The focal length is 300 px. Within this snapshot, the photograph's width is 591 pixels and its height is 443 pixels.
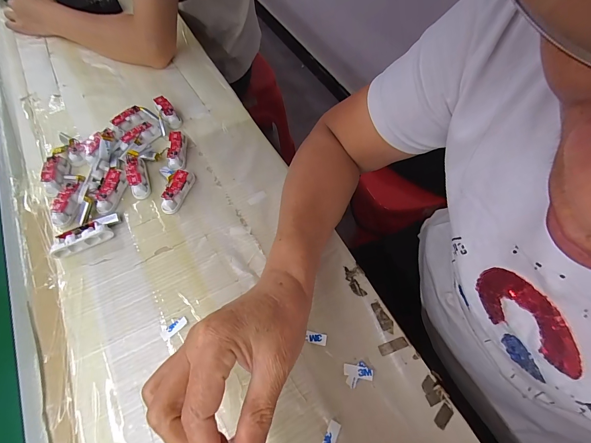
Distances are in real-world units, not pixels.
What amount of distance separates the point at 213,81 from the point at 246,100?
0.476 meters

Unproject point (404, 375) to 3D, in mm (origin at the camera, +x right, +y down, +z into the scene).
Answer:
(102, 145, 286)

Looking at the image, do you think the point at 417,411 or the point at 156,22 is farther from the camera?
the point at 156,22

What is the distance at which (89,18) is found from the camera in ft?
1.640

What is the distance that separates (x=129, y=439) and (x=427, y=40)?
0.428m

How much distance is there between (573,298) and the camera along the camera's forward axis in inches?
8.62

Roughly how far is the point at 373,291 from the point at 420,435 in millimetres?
128

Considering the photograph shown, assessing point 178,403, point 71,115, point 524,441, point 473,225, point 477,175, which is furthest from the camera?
point 71,115

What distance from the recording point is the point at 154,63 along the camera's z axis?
1.661ft

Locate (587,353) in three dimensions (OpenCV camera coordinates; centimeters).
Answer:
(21.0, 9.4, 22.0)

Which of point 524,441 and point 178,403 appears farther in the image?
point 524,441

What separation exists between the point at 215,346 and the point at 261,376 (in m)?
0.036

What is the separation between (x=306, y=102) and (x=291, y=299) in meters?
1.616

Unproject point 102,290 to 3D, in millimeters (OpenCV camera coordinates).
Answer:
(-208, 75, 323)

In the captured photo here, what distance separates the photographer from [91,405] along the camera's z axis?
0.894ft

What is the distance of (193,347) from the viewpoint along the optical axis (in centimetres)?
18.8

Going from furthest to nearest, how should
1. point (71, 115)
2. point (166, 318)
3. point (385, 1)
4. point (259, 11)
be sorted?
point (259, 11) > point (385, 1) > point (71, 115) > point (166, 318)

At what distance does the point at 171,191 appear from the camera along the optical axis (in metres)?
0.364

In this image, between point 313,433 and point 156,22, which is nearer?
point 313,433

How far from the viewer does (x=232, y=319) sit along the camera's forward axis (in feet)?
0.647

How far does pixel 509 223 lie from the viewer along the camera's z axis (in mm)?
243

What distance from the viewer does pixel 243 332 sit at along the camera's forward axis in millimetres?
194

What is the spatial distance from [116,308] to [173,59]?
16.66 inches
